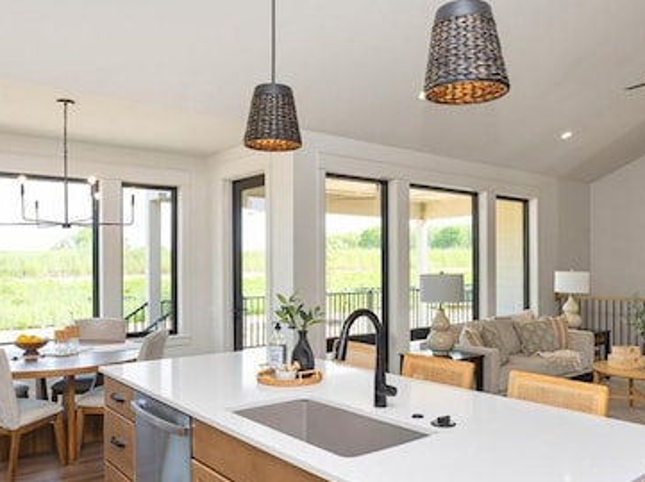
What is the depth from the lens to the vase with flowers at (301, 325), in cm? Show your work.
Opposite edges: (300, 299), (291, 363)
Physical span across the line of sight: about 31.0 cm
Span in the image = sqrt((300 - 291)^2 + (363 - 299)^2) = 65 px
Focal length: about 560 px
Depth = focal length * physical span / span in the image = 560 * 31.0 / 65 = 267.1 cm
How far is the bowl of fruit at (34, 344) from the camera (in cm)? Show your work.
Opposite edges: (15, 341), (49, 341)
Physical span across the line of sight: about 26.2 cm
Span in the image = 49 - 15 = 34 px
Depth = focal length * physical span / span in the image = 560 * 26.2 / 34 = 431.5 cm
